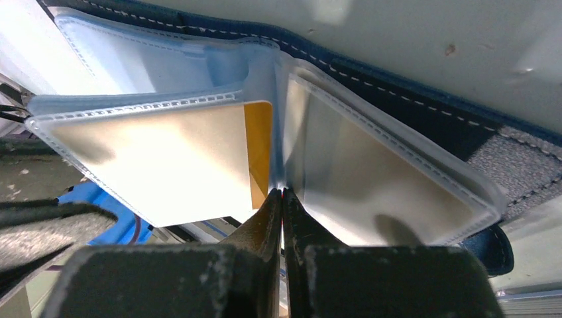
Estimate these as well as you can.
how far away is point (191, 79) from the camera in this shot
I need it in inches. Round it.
approximately 4 in
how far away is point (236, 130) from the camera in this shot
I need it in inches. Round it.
approximately 3 in
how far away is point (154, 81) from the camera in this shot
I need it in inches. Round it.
approximately 4 in
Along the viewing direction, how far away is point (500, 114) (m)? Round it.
approximately 0.06 m
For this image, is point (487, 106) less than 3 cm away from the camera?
no
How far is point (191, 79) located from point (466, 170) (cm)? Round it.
approximately 8 cm
